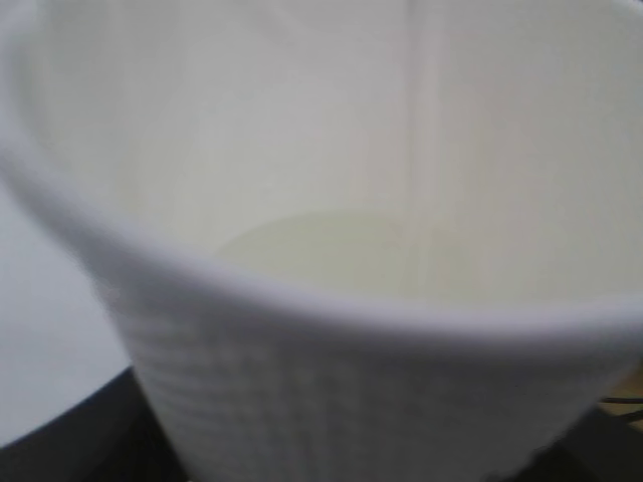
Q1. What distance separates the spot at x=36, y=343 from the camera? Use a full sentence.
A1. Measured from the camera, the spot at x=36, y=343 is 30.2 cm away.

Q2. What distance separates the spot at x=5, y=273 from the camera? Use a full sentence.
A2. Measured from the camera, the spot at x=5, y=273 is 35.1 cm away.

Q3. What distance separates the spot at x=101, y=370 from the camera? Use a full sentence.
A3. Measured from the camera, the spot at x=101, y=370 is 28.8 cm away.

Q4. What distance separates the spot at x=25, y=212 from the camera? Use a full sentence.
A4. Measured from the camera, the spot at x=25, y=212 is 40.2 cm away.

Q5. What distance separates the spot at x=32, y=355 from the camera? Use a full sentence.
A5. Measured from the camera, the spot at x=32, y=355 is 29.5 cm away.

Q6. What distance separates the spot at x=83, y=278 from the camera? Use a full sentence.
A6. Measured from the camera, the spot at x=83, y=278 is 35.0 cm away.

